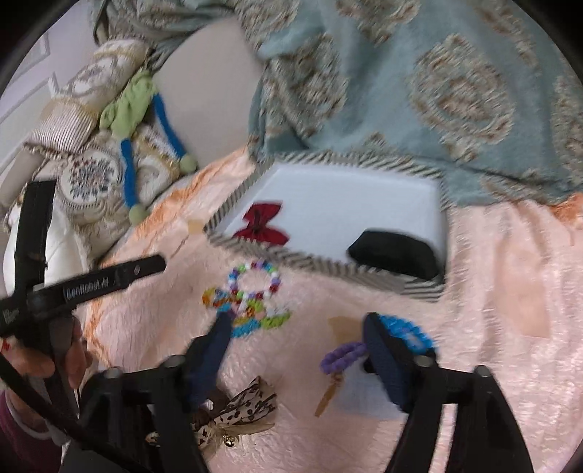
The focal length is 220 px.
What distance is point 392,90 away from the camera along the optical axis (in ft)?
0.962

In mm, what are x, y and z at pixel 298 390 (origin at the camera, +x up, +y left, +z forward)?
(-122, -5, 181)

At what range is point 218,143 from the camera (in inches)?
24.77

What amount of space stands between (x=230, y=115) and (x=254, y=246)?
1.617ft

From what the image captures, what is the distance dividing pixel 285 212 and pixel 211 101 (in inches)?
19.33

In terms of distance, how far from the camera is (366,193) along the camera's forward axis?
1.102ft

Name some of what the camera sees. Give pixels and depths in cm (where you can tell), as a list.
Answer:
- leopard-print bow (240, 407): 15.6 cm
- blue bead bracelet (408, 331)

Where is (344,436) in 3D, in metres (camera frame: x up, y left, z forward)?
(-0.149, -0.042, 0.141)

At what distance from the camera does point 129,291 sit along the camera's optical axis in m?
0.338

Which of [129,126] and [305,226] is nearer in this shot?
[305,226]

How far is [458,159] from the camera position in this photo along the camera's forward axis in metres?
0.291

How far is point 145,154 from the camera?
598mm

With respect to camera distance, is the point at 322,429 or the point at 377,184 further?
the point at 377,184

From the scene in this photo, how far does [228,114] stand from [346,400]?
0.697 metres

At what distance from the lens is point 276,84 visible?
359 millimetres

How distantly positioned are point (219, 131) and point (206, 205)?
0.319 meters

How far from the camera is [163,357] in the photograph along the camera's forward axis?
0.758 ft

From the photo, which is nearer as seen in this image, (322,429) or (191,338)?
(322,429)
